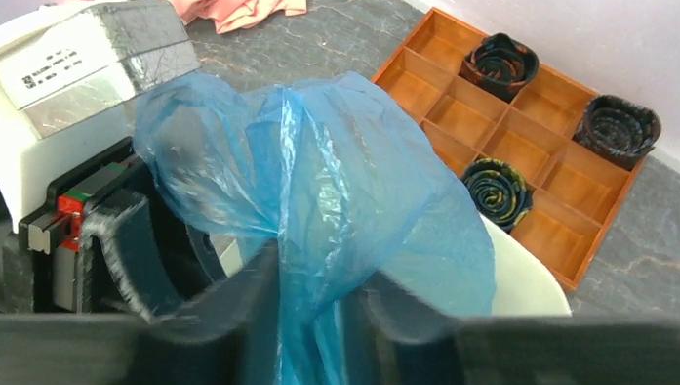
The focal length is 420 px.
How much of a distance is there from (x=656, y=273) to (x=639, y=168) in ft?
0.472

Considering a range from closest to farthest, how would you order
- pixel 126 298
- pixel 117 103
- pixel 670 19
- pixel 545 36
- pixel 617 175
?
pixel 117 103 → pixel 126 298 → pixel 670 19 → pixel 617 175 → pixel 545 36

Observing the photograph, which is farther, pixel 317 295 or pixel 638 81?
pixel 638 81

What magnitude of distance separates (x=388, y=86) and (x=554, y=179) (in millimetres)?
259

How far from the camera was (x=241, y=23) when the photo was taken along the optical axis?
642 millimetres

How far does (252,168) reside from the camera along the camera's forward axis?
13.8cm

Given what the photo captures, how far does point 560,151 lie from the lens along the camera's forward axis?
56.9 centimetres

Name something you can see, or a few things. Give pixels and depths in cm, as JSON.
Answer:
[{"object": "bag", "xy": [332, 173], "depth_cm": 12.0}]

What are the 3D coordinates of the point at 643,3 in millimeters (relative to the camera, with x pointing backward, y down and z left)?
(-502, -216, -346)

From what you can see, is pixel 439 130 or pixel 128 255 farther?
pixel 439 130

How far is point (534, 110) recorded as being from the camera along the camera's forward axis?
2.019 feet

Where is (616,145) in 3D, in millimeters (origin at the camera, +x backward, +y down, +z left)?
(-540, -58, -340)

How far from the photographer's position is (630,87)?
0.580 meters

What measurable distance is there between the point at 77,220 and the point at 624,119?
0.619 meters

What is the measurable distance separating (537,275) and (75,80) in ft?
0.893

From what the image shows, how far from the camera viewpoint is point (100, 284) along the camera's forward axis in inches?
5.30

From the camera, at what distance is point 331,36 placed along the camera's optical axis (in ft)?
2.172

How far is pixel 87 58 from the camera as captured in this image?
10.6cm
